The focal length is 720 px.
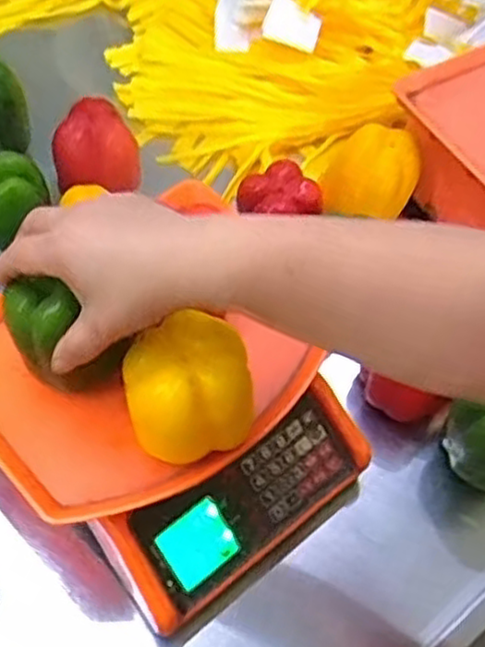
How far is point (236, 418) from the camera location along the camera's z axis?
0.471 metres

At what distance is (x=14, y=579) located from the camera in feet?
2.454

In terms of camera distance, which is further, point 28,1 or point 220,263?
point 28,1

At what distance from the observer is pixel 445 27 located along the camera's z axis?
1.000 meters

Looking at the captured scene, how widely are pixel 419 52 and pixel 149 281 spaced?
0.637 metres

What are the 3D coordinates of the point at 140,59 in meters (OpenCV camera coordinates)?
(-0.128, -0.313, 0.936)

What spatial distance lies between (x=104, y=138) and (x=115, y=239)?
0.353m

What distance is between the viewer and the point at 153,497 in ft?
1.585

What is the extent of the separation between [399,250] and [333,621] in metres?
0.560

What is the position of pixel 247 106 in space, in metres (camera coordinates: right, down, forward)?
(0.000, -0.240, 0.884)

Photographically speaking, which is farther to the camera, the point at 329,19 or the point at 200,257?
the point at 329,19

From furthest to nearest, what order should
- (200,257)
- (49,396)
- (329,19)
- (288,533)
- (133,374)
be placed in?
1. (329,19)
2. (288,533)
3. (49,396)
4. (133,374)
5. (200,257)

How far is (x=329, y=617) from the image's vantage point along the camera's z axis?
0.809 m

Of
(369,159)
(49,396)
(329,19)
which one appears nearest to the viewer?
(49,396)

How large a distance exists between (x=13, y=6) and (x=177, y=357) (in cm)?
68.7

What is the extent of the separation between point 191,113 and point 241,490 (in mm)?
492

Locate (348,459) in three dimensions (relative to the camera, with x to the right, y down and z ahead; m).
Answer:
(0.089, 0.118, 0.614)

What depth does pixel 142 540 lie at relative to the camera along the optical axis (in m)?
0.515

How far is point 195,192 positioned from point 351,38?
1.341 feet

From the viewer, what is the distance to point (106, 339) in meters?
0.431

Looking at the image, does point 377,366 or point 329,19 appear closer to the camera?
point 377,366

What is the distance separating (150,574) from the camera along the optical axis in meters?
0.505

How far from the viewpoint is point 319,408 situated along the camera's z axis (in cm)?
59.7
